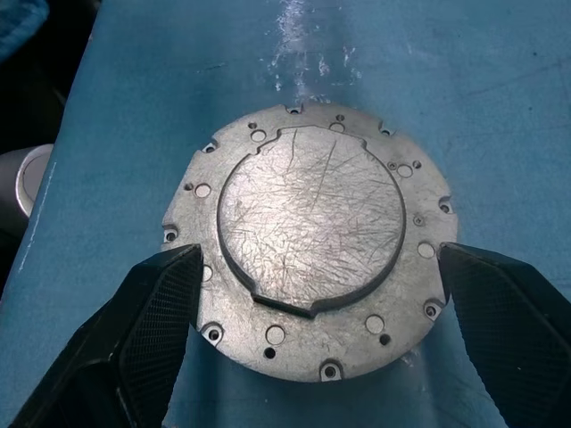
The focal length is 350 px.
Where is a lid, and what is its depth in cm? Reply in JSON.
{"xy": [308, 232], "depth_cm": 10.0}
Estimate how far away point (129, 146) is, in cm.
17.9
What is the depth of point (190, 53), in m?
0.204
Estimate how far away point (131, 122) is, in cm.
18.6
